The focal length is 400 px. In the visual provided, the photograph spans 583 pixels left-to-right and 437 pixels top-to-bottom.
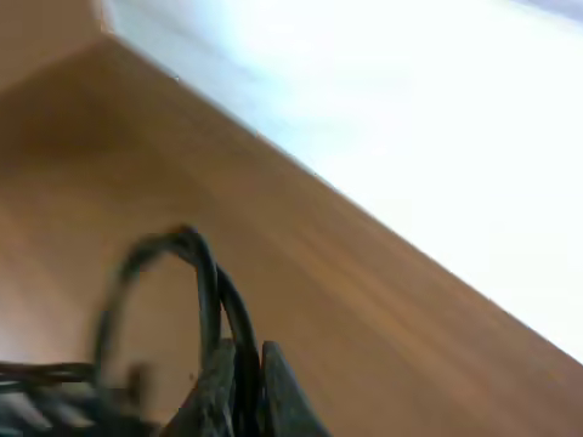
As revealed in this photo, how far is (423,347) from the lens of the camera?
541 millimetres

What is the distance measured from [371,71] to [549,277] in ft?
1.09

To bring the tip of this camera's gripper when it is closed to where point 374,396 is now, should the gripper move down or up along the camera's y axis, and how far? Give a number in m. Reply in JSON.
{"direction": "down", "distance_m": 0.188}

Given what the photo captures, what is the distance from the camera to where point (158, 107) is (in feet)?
2.61

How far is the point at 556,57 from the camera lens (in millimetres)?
360

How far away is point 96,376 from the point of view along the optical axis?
0.49 meters

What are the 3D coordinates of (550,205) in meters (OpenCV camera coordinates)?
(0.274, -0.014, 0.446)

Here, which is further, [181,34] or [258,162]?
[181,34]

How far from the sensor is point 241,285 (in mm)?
579

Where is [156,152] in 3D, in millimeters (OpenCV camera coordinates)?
(-257, -126, 725)

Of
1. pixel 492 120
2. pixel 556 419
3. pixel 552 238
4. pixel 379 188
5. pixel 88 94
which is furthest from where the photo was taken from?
pixel 88 94

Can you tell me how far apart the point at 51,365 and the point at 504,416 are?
1.901 ft

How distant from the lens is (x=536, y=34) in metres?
0.36

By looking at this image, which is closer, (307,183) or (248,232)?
(248,232)

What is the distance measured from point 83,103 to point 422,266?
0.74m

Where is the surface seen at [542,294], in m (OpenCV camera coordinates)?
(0.313, 0.095, 0.526)

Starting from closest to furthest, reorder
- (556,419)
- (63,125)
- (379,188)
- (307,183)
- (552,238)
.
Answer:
(552,238), (556,419), (379,188), (307,183), (63,125)

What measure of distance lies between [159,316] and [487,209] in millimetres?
456

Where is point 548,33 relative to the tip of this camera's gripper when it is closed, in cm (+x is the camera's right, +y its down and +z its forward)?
(22.5, -19.1, 25.9)

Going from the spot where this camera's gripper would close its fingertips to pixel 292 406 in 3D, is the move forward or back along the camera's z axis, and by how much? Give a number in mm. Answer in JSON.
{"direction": "back", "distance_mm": 31}

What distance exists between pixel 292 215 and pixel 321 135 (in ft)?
0.47

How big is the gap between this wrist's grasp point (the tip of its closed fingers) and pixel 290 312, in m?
0.48

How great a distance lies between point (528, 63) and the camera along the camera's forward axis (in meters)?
0.38

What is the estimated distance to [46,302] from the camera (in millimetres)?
550

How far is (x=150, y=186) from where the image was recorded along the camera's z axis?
2.228ft

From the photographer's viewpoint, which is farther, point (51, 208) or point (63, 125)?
point (63, 125)

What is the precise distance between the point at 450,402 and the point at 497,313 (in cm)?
14.7
